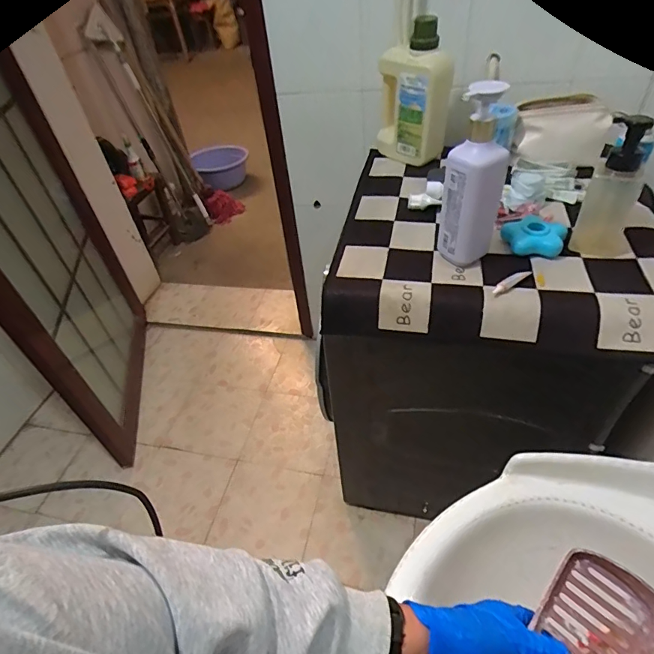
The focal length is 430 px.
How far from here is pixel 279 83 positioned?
1.078 m

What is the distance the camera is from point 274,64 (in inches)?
41.89

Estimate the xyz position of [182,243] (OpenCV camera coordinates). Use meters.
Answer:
(-0.790, -0.454, 2.334)

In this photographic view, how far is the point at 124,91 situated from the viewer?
6.286ft

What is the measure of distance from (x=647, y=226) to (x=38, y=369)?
1.749 m

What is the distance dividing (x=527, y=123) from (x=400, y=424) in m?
0.688

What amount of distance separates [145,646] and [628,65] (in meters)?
1.294

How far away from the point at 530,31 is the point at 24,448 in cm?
197.0

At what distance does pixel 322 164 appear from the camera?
1234 millimetres

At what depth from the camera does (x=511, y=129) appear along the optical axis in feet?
3.002

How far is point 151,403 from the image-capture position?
155.9 cm

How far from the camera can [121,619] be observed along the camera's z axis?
0.691ft

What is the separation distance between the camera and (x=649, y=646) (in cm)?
37.1

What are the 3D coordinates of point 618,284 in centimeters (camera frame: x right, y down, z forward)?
(44.8, -6.4, 66.6)

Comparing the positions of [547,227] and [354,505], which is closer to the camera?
[547,227]

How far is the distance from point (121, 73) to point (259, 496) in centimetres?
186.0

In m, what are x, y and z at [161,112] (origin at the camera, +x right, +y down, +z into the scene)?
(-0.815, -1.050, 2.129)

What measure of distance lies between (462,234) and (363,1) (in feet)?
2.134

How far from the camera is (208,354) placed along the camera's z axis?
175.5 cm

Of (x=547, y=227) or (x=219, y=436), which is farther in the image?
(x=219, y=436)

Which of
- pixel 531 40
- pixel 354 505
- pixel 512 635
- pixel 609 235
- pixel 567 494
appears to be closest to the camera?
pixel 512 635

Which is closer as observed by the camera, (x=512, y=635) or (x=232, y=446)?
(x=512, y=635)

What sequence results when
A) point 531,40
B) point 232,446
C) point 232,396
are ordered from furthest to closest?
point 232,396 → point 232,446 → point 531,40
